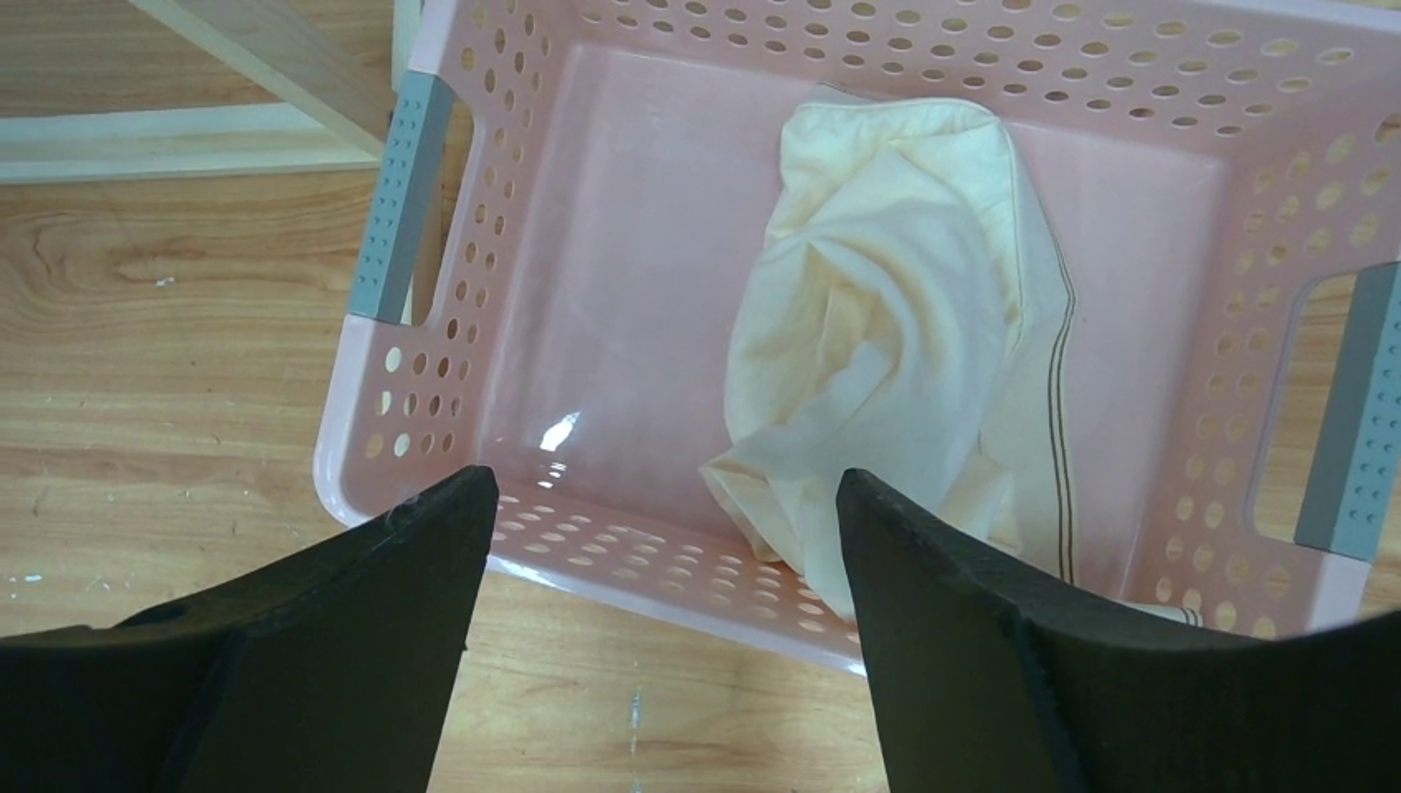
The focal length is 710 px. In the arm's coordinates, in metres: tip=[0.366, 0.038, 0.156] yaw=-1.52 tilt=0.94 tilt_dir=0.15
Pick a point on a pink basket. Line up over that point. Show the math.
Pink basket: pixel (498, 248)
Spot straight below the gripper: (719, 465)
Gap right in the image ≈ -0.088 m
Gap up in the image ≈ 0.085 m
Image right, in the arm's axes = (cos(yaw), sin(yaw)) = (cos(-1.52), sin(-1.52)) = (0.051, -0.999)
Image up, in the arm's axes = (-sin(yaw), cos(yaw)) = (0.999, 0.051)
Move = gap right × image right + gap up × image up = -0.088 × (0.051, -0.999) + 0.085 × (0.999, 0.051) = (0.080, 0.092) m
Target = tip + move = (0.366, 0.038) + (0.080, 0.092) = (0.446, 0.130) m
Length of the move = √(0.080² + 0.092²) = 0.122 m
Lined up before the move (within 0.02 m)? 0.122 ≥ 0.02, so no
